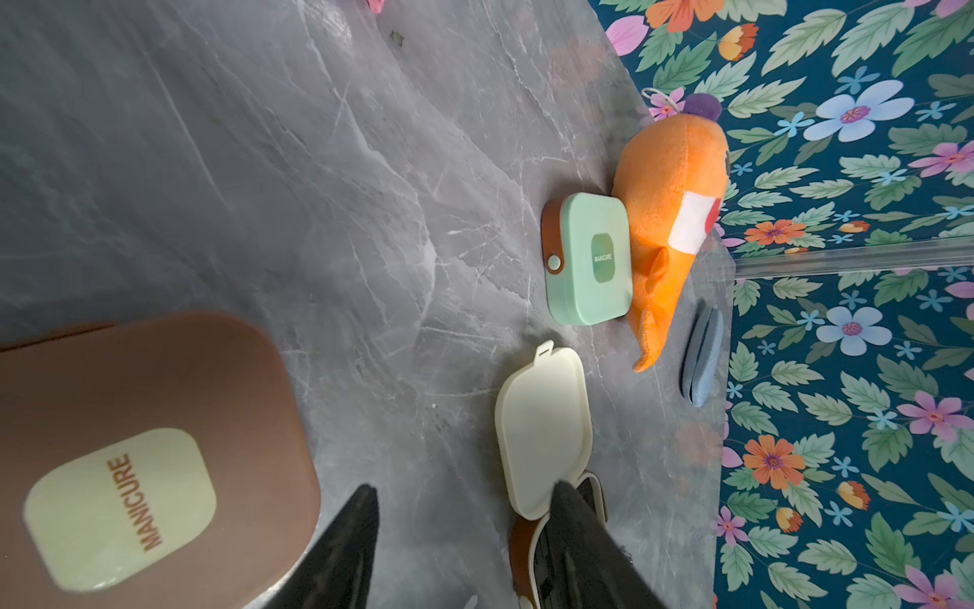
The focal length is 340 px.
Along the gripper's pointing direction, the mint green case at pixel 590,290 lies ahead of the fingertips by 20.2 cm.
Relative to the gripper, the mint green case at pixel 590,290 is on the right.
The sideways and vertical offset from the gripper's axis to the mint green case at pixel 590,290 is 10.1 cm to the right and 3.2 cm down.
